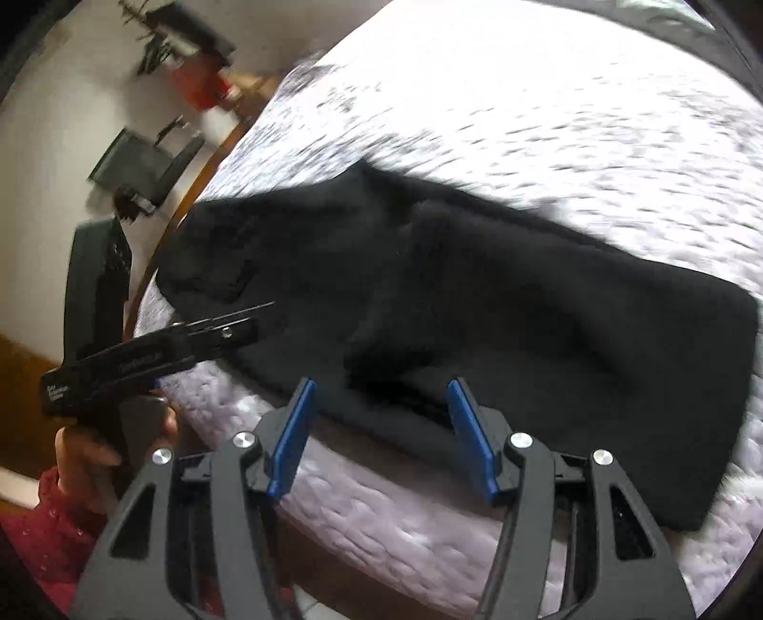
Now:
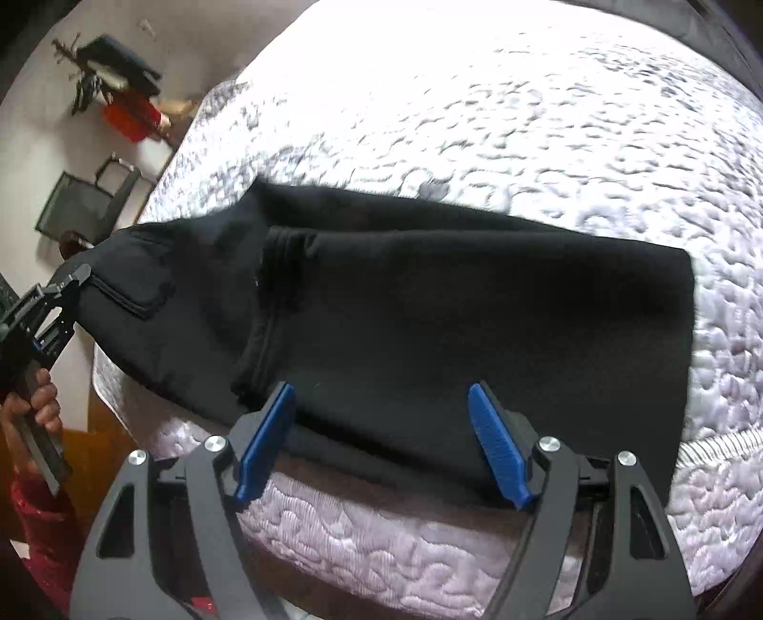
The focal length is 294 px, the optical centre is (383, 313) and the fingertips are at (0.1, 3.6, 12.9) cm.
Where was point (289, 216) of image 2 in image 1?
[405, 206]
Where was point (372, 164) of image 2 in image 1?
[486, 170]
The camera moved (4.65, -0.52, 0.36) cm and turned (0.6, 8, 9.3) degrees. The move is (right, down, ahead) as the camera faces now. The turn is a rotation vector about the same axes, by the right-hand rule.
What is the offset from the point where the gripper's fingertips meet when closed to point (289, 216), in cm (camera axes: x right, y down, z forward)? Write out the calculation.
In image 1: (405, 206)
Lens distortion: too large to triangulate
Estimated depth: about 21.4 cm
Right of the camera: about -7.4 cm
Down from the camera: about -7.7 cm
Offset = (right, down, depth) - fingertips = (-7.4, -7.7, 21.4) - (0.1, 3.6, 12.9) = (-7.5, -11.3, 8.5) cm
Between the fingers? no
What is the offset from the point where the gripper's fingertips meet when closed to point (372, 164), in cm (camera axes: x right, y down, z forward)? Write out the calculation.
In image 1: (486, 170)
Lens distortion: too large to triangulate
Estimated depth: about 23.1 cm
Right of the camera: about -1.0 cm
Down from the camera: about -12.9 cm
Offset = (right, down, depth) - fingertips = (-1.0, -12.9, 23.1) - (0.1, 3.6, 12.9) = (-1.1, -16.5, 10.2) cm
Between the fingers? no
